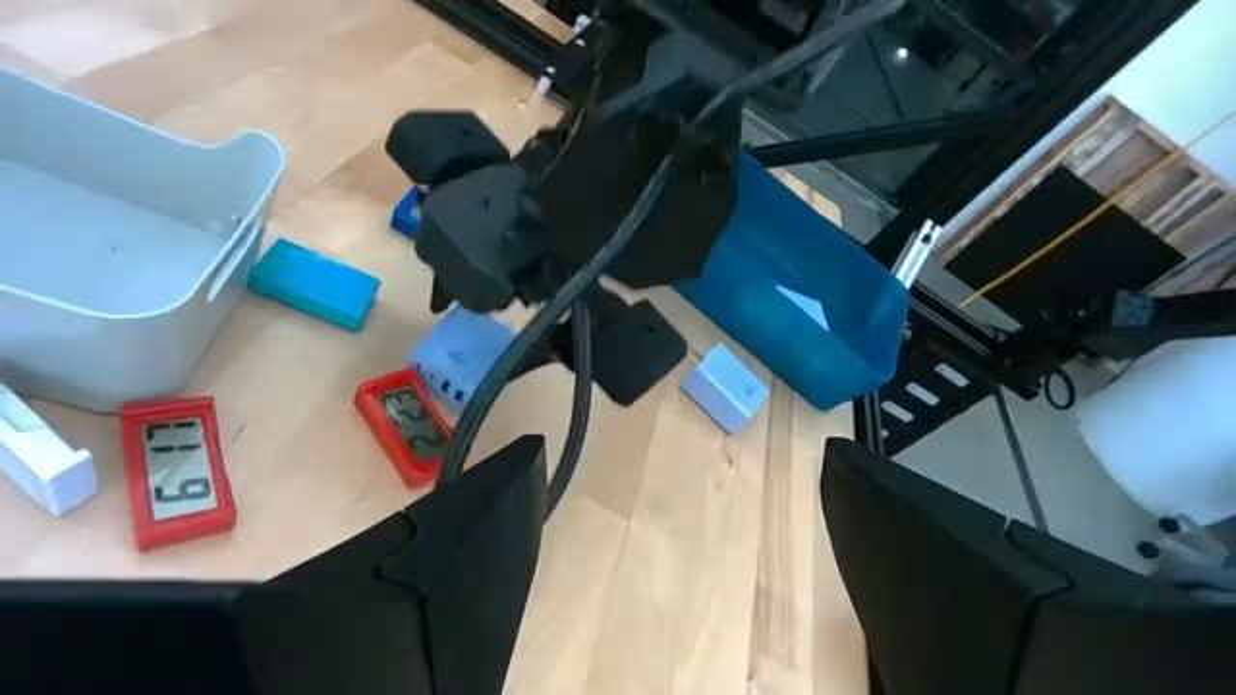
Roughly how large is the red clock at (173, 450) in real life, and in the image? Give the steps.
True size ≈ 6.3 cm
Edges: (165, 400), (188, 539)
Size in pixels = √((188 - 165)² + (539 - 400)²) = 141 px
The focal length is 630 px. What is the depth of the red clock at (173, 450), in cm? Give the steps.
Distance from the camera = focal length · true size / size in pixels = 630 · 6.3 / 141 = 28.1 cm
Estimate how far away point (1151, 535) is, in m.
2.713
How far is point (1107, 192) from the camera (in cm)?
298.6
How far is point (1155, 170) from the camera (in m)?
2.875
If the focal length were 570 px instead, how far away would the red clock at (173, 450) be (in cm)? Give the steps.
Distance from the camera = focal length · true size / size in pixels = 570 · 6.3 / 141 = 25.5 cm
